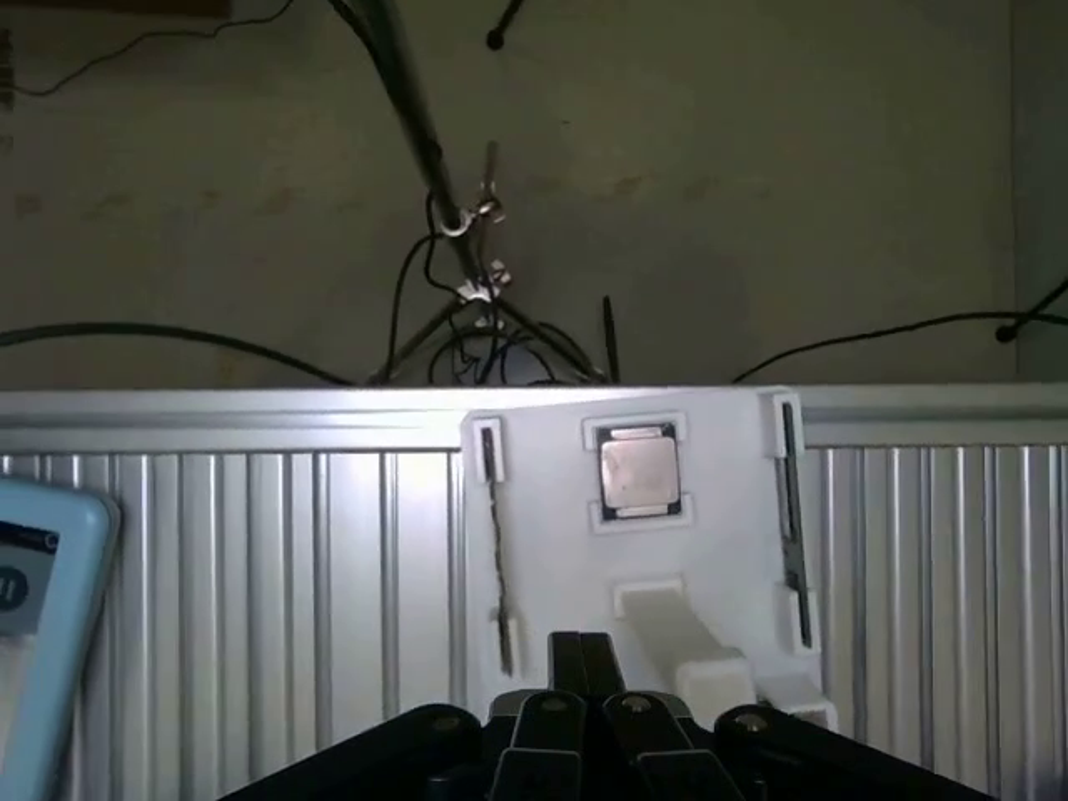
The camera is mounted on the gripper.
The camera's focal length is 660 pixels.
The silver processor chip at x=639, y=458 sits 36.6 centimeters from the camera.
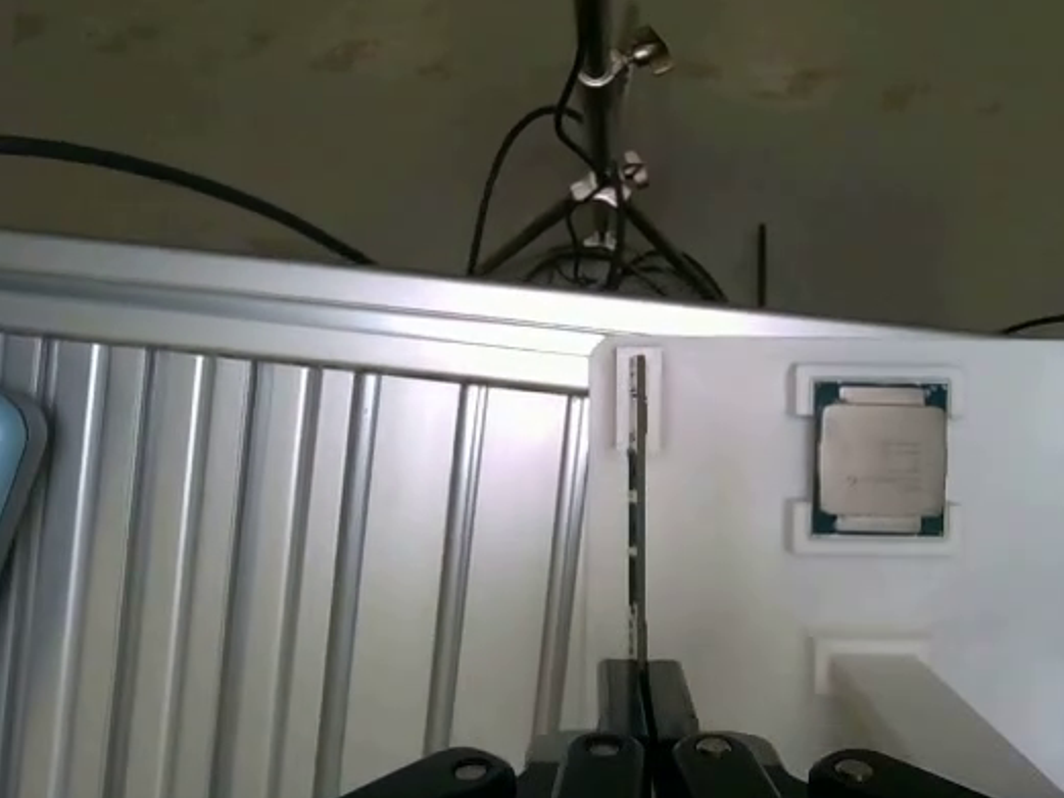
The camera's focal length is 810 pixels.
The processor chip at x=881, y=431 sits 27.0 centimeters from the camera.
